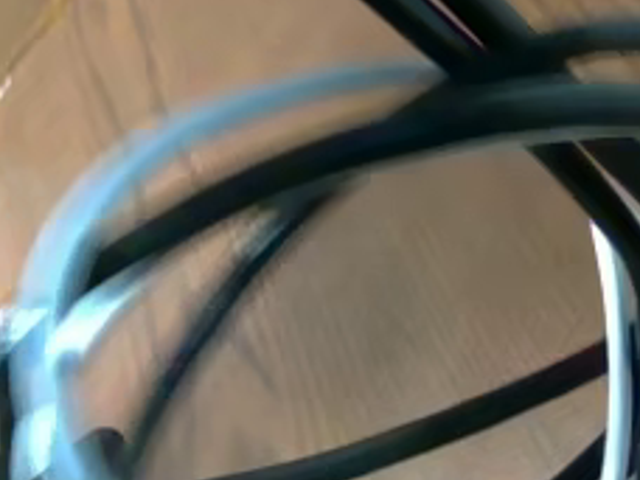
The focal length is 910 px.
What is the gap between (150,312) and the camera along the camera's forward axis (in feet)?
1.822

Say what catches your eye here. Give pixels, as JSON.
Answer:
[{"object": "white cable", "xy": [287, 102]}]

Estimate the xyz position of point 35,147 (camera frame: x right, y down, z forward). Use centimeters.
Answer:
(-24.6, -8.1, 79.8)

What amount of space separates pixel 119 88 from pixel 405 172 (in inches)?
14.01

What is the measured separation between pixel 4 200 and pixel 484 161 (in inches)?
21.21

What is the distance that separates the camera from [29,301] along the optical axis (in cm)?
69.0

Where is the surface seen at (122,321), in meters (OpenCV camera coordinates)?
(-0.122, 0.050, 0.576)

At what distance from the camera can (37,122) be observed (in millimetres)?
817

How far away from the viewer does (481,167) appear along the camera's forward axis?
39.5 centimetres

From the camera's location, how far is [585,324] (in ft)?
1.076

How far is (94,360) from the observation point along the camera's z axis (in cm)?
58.3

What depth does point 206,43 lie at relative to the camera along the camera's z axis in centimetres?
63.2

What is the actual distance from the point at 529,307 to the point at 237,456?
17.3 centimetres

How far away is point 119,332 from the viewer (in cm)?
57.3
